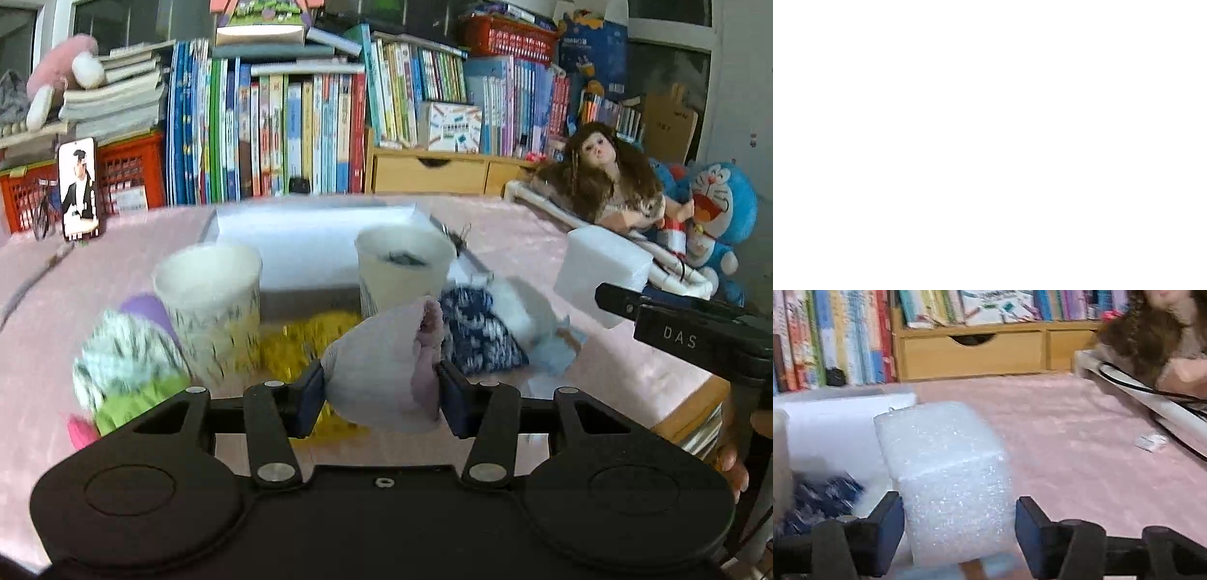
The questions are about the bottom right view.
<question>Next: overall length of the white foam block at column 950, row 477.</question>
<answer>0.063 metres.</answer>
<question>Set the gripper width for the white foam block at column 950, row 477: how wide is it?</question>
<answer>0.038 metres.</answer>
<question>Work out how far the white foam block at column 950, row 477 is from the doll at column 1185, row 329.</question>
<answer>0.410 metres.</answer>
